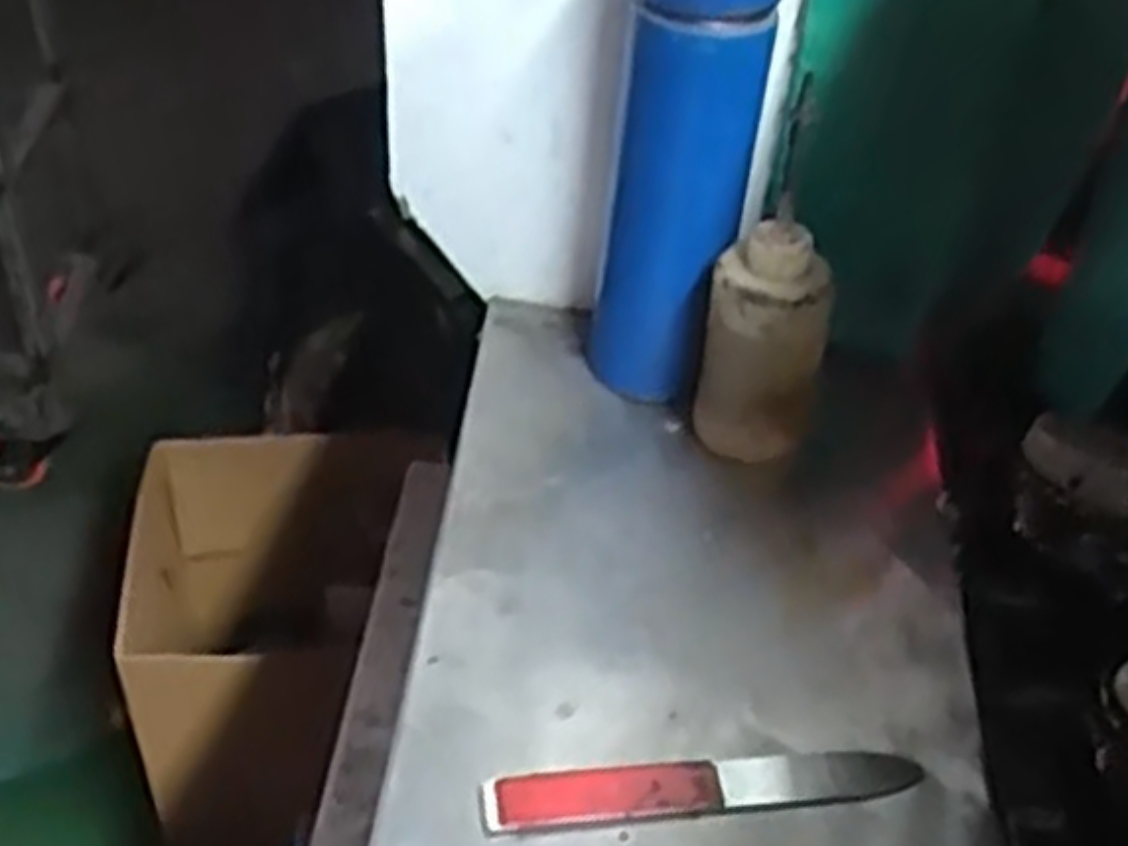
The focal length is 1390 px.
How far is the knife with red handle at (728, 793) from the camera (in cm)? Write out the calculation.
Endpoints: (480, 807), (921, 768)
Actual span ≈ 16.7 cm
Apparent span = √((921 - 480)² + (807 - 768)²) = 443 px
Distance from the camera = focal length · actual span / apparent span = 1390 · 16.7 / 443 = 52.4 cm
